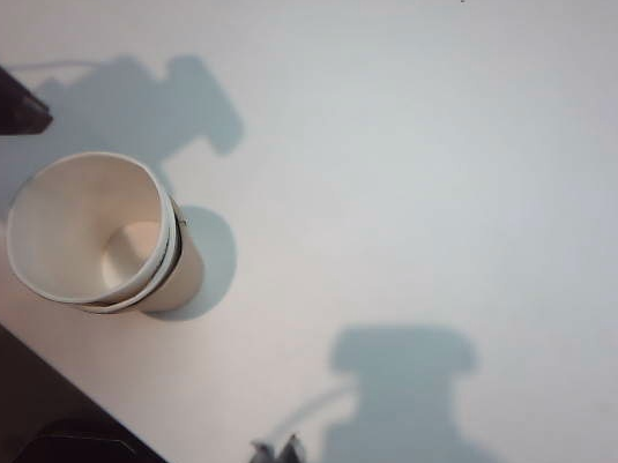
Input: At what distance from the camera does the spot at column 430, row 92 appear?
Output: About 15.6 in
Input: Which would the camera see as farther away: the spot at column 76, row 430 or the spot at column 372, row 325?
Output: The spot at column 76, row 430
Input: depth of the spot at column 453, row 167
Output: About 15.0 in
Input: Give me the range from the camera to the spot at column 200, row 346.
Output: About 13.8 in
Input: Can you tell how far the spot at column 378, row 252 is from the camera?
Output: About 14.4 in
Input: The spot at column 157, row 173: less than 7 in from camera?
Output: No
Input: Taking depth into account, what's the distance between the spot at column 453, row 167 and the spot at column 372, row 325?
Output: About 5.1 in
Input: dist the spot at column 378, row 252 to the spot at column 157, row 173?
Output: About 6.6 in
